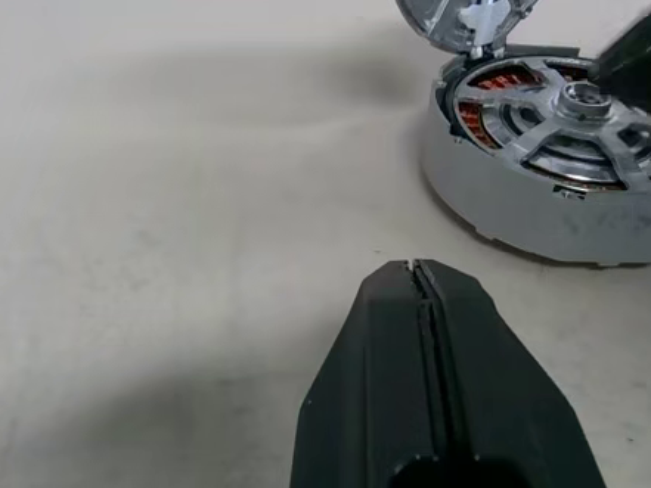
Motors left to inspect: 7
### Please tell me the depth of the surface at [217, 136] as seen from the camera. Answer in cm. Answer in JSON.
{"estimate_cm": 20.0}

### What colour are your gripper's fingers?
Black

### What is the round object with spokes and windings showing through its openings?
An electric motor

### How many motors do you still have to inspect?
7 motors

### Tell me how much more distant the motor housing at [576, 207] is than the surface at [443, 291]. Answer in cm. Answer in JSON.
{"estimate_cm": 6.6}

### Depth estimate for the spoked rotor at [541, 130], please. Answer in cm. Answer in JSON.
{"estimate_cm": 16.5}

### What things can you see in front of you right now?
I can see a round motor with an open top, a dark tool or part over its edge, my gripper and a pale work surface.

